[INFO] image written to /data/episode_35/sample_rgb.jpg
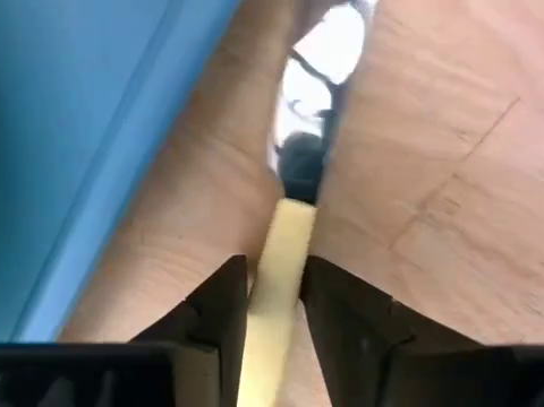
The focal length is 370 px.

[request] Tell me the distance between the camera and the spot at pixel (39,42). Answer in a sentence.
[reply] The spot at pixel (39,42) has a depth from the camera of 9.0 cm.
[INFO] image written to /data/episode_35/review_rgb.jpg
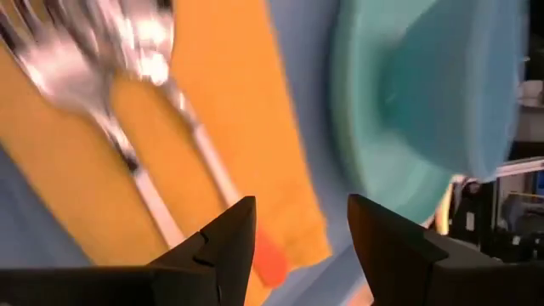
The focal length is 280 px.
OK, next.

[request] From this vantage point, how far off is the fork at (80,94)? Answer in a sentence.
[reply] Relative to the camera, the fork at (80,94) sits at a depth of 10.0 cm.
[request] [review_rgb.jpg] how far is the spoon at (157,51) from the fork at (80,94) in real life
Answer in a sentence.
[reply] Measured point to point, the fork at (80,94) and the spoon at (157,51) are 3.4 cm apart.
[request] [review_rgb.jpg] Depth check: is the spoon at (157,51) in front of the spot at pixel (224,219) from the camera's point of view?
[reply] No.
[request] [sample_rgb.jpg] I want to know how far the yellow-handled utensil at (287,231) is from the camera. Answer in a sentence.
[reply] The camera sees the yellow-handled utensil at (287,231) at a depth of 9.6 cm.
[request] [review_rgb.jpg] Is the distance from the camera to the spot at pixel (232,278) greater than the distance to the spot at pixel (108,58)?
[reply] No.
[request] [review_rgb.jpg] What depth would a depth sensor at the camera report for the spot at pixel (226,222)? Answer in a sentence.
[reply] The picture puts the spot at pixel (226,222) at a depth of 8.1 cm.
